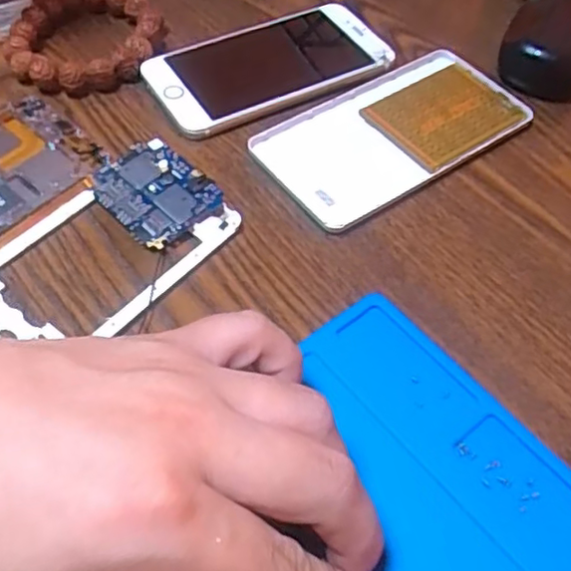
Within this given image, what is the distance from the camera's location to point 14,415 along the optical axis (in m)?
0.17

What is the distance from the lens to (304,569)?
179 millimetres

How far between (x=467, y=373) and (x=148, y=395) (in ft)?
0.47

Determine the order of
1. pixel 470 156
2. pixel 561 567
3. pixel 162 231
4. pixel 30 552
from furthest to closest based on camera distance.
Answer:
pixel 470 156, pixel 162 231, pixel 561 567, pixel 30 552

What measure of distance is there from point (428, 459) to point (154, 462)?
0.399 feet

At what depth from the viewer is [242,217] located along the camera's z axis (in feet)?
0.99

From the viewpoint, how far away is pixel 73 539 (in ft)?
0.50

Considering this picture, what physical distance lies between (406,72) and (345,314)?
0.554 ft

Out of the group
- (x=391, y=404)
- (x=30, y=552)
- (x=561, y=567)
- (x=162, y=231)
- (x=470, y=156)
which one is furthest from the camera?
(x=470, y=156)

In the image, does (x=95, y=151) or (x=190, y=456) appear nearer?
(x=190, y=456)

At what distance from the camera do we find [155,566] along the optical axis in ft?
0.51

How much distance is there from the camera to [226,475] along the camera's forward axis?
17.3 centimetres

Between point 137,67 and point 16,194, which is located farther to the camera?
point 137,67

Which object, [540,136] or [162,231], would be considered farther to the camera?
[540,136]

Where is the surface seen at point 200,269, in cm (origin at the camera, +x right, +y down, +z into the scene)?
(-3.7, -0.7, 28.7)

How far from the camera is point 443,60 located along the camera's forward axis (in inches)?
14.90

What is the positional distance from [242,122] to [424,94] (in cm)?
10.4

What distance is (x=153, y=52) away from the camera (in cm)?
36.3

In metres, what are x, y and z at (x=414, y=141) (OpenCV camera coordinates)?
(0.066, -0.074, 0.337)

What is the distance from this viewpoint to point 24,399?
17.2 centimetres

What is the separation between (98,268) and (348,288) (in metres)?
0.11

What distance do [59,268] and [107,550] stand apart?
0.16 metres

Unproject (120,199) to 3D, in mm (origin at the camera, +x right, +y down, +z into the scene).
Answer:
(-77, -40, 301)
